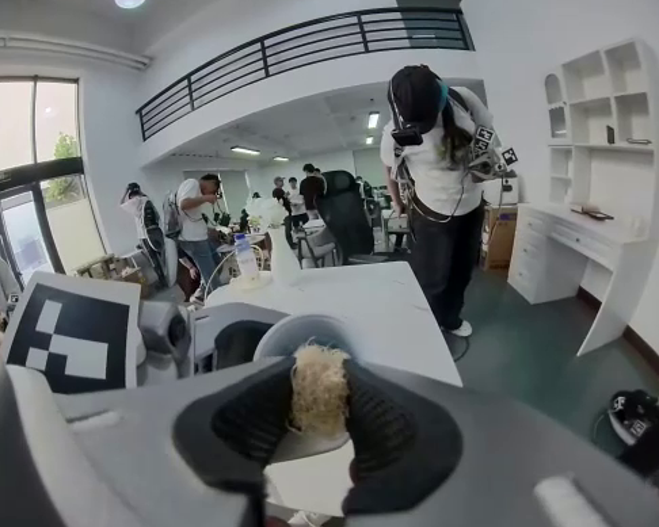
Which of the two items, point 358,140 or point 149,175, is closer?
point 149,175

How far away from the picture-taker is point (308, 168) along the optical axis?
158.53 inches

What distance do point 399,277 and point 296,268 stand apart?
345mm

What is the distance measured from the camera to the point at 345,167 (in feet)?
18.284

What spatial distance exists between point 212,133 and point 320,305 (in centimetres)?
388.5

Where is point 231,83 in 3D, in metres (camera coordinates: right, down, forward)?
(-1.613, -3.006, 2.506)

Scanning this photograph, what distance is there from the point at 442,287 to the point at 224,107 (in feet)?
12.375

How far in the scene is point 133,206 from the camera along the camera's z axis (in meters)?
2.606

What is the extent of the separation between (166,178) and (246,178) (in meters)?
2.259

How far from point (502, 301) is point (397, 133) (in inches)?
66.41

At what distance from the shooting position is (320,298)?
598 millimetres

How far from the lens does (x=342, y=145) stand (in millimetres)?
5184

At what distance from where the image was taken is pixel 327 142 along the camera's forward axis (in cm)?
505.0

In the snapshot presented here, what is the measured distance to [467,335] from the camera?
3.944 feet

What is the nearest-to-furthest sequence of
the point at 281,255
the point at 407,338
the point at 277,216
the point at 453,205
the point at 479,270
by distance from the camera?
the point at 407,338 → the point at 277,216 → the point at 281,255 → the point at 453,205 → the point at 479,270

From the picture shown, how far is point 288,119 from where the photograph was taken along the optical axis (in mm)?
3622

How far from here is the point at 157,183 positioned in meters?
3.556

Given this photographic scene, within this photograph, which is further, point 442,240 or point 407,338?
point 442,240

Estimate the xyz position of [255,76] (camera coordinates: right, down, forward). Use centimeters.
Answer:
(-115.2, -298.2, 243.6)

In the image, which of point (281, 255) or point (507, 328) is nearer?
point (281, 255)

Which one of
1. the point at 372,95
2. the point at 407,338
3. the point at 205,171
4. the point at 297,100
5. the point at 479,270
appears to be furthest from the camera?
the point at 205,171

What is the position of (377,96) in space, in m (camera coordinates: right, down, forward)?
(0.921, -3.087, 3.116)

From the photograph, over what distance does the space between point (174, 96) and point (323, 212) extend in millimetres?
4305
